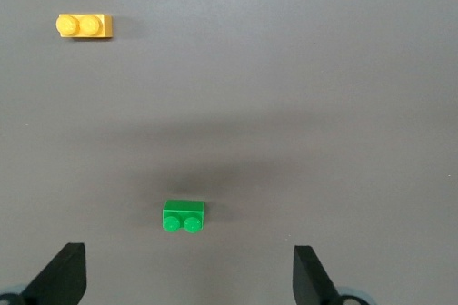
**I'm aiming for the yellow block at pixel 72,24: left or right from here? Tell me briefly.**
Should be left.

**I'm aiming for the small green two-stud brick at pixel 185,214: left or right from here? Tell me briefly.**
Should be left.

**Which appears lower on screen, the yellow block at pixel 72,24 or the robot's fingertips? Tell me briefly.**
The robot's fingertips are lower in the photo.

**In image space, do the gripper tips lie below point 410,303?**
No.

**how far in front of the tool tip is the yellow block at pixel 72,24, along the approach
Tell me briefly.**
Approx. 321 mm.

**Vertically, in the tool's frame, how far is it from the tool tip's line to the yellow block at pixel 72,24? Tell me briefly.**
161 mm up in the tool frame.

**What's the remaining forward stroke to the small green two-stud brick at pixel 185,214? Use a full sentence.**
The small green two-stud brick at pixel 185,214 is 364 mm ahead.

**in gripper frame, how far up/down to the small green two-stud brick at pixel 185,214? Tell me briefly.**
Move the gripper 116 mm down.

